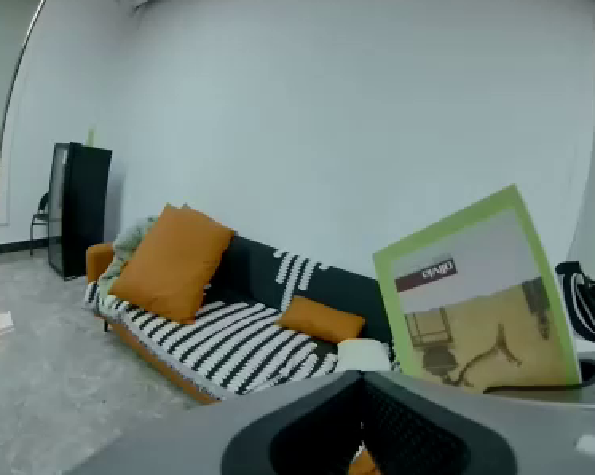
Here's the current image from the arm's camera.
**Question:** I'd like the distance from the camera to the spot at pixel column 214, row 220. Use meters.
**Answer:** Roughly 1.414 meters

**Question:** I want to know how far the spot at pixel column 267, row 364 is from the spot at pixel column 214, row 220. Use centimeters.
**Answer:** Roughly 88.2 centimeters

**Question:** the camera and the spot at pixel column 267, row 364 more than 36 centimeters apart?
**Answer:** Yes

